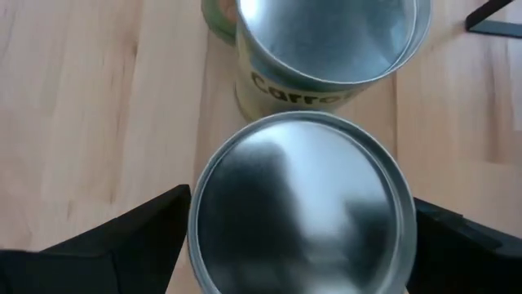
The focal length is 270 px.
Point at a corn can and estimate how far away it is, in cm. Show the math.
Pixel: (326, 49)
Edge pixels: (238, 60), (407, 60)
Size in the image = 407 - 238 = 169 px
Real size: about 6.0 cm
Depth = focal length * real size / size in the image = 270 * 6.0 / 169 = 9.6 cm
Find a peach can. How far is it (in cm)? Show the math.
Pixel: (301, 220)
Edge pixels: (192, 202), (413, 202)
Size in the image = 413 - 192 = 221 px
Real size: about 6.3 cm
Depth = focal length * real size / size in the image = 270 * 6.3 / 221 = 7.7 cm
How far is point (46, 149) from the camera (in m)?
0.162
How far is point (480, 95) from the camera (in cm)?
19.9
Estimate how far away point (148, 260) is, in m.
0.073
